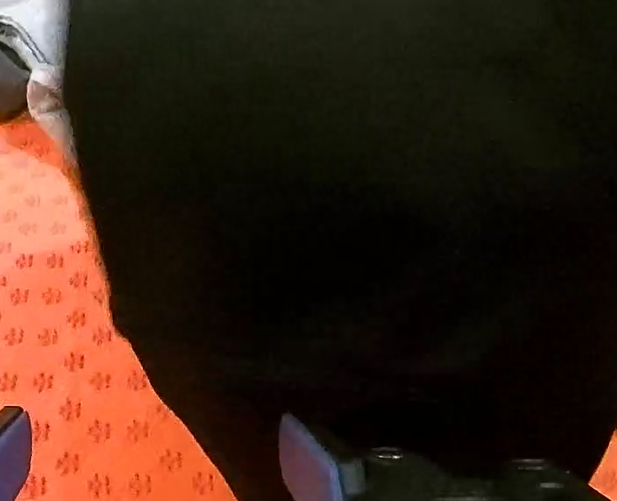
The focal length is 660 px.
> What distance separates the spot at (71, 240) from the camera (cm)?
~37.5 cm
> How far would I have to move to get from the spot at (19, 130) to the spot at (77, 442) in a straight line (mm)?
~269 mm
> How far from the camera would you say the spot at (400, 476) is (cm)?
~9.9 cm
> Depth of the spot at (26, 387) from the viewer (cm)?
~28.9 cm
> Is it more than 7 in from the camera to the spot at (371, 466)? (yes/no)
no
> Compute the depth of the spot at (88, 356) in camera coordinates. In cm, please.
~31.3 cm
